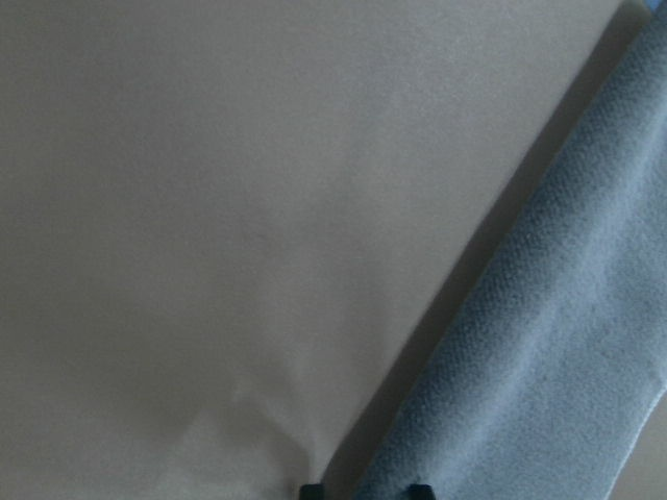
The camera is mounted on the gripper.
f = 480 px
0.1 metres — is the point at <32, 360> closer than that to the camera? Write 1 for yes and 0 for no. 0
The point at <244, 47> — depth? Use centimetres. 13.7 centimetres from the camera.
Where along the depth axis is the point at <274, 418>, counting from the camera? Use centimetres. Approximately 15.5 centimetres.
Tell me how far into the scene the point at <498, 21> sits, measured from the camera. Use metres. 0.167 metres, roughly.
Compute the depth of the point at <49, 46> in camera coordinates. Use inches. That's 4.7 inches.
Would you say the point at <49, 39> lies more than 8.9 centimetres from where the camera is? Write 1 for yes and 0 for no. 1
